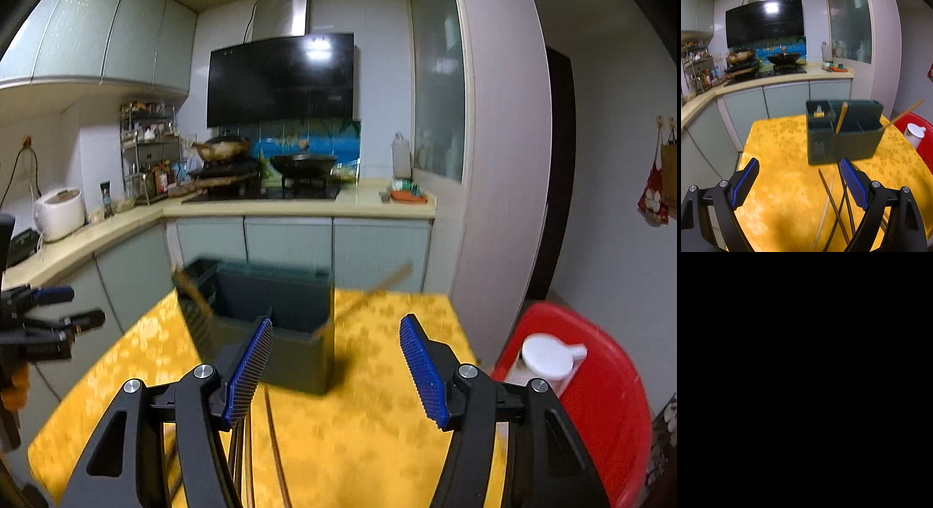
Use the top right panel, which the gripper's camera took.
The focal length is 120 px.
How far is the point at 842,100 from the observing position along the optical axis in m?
0.29

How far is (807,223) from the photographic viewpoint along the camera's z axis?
191 mm

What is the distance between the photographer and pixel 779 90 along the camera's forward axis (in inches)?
34.77

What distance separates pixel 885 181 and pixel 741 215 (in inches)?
15.20

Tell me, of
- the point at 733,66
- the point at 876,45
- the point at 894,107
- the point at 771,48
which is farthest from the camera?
the point at 894,107

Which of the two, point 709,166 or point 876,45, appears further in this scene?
point 709,166

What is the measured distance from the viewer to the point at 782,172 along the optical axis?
30.6cm

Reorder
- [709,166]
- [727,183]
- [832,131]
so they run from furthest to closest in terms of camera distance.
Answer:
[709,166]
[832,131]
[727,183]

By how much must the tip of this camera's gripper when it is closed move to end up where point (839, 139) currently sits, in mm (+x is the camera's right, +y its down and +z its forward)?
(86, -6, 140)

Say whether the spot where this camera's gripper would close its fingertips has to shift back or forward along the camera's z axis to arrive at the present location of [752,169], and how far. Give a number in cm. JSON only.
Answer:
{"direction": "back", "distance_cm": 3.5}

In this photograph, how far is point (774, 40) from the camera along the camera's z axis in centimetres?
106.7

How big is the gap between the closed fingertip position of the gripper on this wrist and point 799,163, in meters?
0.22

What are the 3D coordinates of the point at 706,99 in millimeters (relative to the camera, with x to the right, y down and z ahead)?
(-733, -199, 630)

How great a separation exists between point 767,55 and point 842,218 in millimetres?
1495

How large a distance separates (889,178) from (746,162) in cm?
44.3

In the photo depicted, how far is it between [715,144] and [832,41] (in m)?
1.59

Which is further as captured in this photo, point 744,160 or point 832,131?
point 744,160

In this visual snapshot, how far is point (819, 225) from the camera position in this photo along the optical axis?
0.19 metres

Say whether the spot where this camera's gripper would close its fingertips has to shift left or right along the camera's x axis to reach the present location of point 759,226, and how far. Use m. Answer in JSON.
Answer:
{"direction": "left", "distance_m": 0.091}

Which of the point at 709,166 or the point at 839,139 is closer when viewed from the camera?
the point at 839,139

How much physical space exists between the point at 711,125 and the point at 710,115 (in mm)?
77

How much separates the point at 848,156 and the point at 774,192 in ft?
0.72

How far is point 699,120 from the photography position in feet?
1.83

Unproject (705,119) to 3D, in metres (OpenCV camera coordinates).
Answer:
(-0.725, -0.053, 0.633)

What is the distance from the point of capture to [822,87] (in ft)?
3.08

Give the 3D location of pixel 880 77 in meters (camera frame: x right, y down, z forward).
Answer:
(0.522, -0.339, 0.680)

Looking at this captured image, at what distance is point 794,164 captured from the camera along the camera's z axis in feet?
1.08
